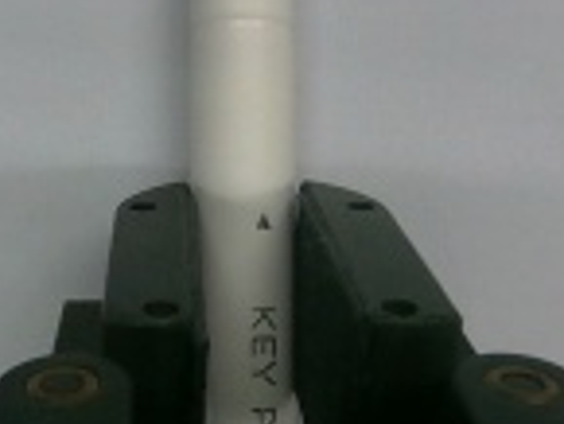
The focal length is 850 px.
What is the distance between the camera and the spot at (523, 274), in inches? The depth is 4.8 inches.
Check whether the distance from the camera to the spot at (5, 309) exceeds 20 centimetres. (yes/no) no
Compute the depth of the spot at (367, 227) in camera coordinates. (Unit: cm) I'd estimate 9.4 centimetres.
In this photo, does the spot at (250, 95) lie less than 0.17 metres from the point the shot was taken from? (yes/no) yes
